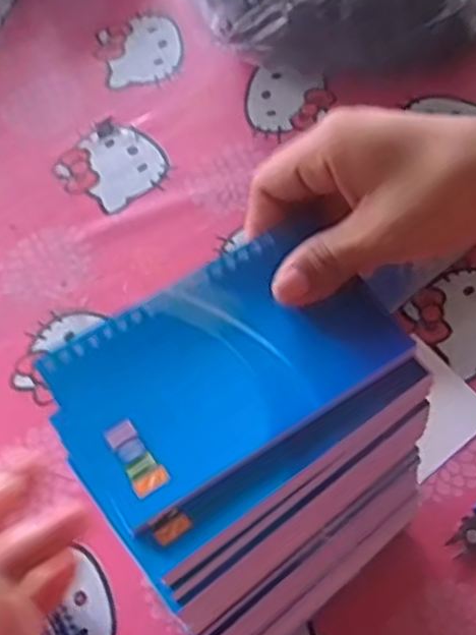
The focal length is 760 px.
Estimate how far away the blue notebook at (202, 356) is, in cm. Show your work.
Opposite edges: (72, 464), (356, 283)
Real span ≈ 13.5 cm
Span in pixels = √((356 − 72)² + (464 − 283)²) = 337 px
Depth = focal length × real span ÷ span in pixels = 760 × 13.5 ÷ 337 = 30.4 cm
